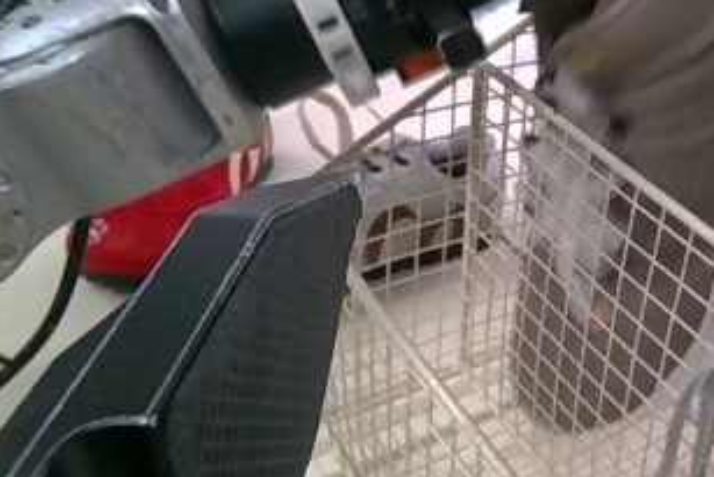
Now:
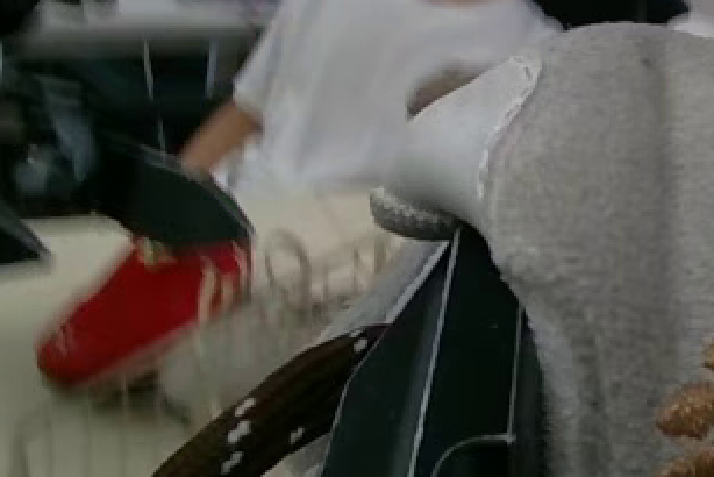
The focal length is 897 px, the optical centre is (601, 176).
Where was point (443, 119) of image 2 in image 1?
moved
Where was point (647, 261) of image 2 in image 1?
moved
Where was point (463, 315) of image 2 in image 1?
on the gripper
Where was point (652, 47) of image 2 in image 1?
moved
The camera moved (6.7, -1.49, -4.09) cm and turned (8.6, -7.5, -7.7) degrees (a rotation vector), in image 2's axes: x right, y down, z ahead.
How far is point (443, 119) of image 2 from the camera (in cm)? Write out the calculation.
Same point in image 1: it moved, so can't triangulate
Depth by eye ≈ 8.5 cm
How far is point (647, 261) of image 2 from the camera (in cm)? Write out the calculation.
Same point in image 1: it moved, so can't triangulate
Depth by eye ≈ 6.6 cm
